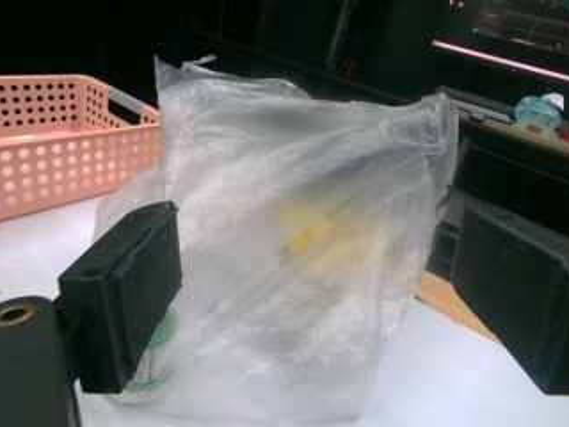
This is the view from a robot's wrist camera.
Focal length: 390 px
can see the basket: yes
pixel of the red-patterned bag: can't see any red-patterned bag
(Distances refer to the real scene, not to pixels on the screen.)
distance from point (544, 88) to point (235, 269): 58.9 inches
point (200, 251) camera distance: 9.3 inches
